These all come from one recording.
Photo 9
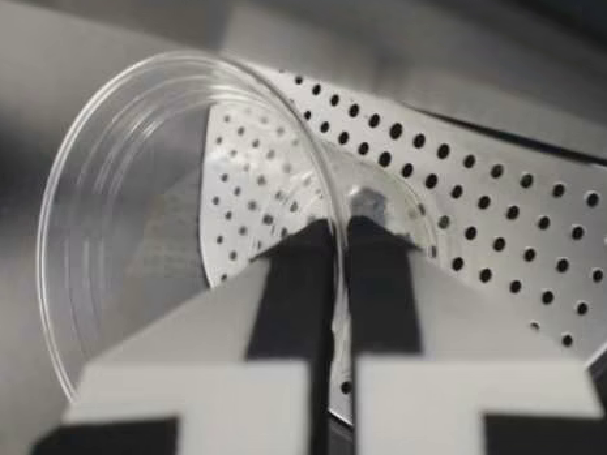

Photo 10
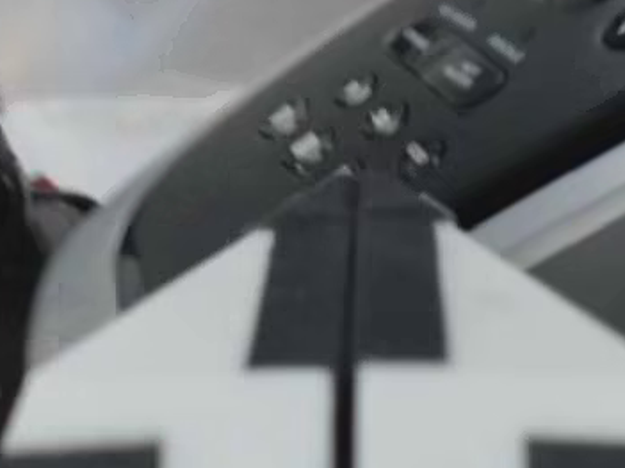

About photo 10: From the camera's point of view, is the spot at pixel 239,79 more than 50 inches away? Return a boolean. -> False
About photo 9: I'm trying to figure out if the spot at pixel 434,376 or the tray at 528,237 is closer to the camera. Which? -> The spot at pixel 434,376.
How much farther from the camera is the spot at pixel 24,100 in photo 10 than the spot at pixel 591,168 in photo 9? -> 32.4 inches.
